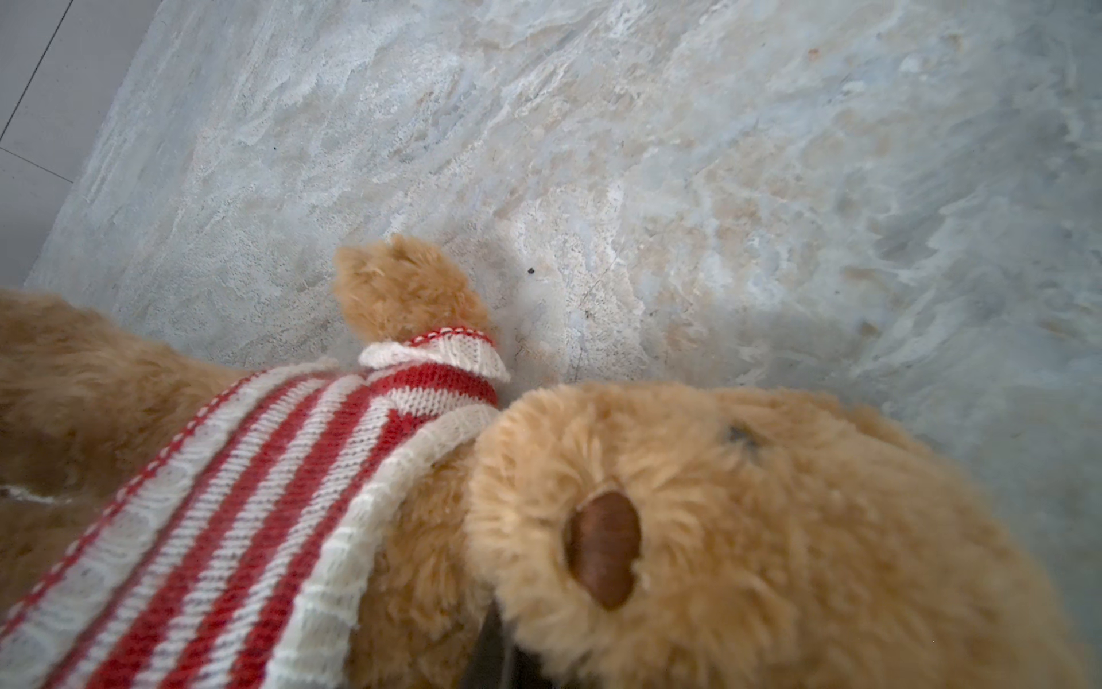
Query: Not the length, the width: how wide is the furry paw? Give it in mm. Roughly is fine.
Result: 46 millimetres
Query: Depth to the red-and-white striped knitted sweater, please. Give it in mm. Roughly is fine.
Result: 80 millimetres
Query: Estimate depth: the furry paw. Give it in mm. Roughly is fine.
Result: 136 millimetres
